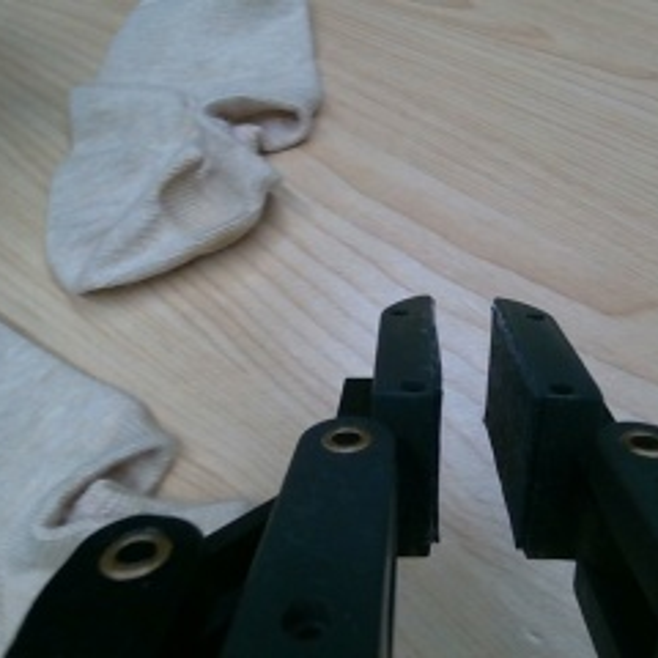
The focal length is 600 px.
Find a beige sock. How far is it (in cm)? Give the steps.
Location: (201, 97)
Endpoints: (72, 146), (289, 146)
Apparent span = 289 - 72 = 217 px
True span ≈ 7.5 cm
Distance from the camera = focal length × true span / apparent span = 600 × 7.5 / 217 = 20.7 cm
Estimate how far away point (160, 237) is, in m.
0.173
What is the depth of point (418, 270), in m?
0.167
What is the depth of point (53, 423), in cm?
13.8
